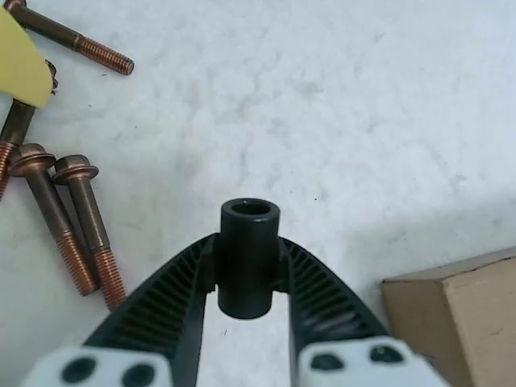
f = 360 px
(1) To grasp the upright black sleeve, what opening width is needed (cm)? Return JSON.
Solution: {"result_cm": 2}
(2) Estimate the actual length of the upright black sleeve. Answer in cm. Return JSON.
Solution: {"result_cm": 4}
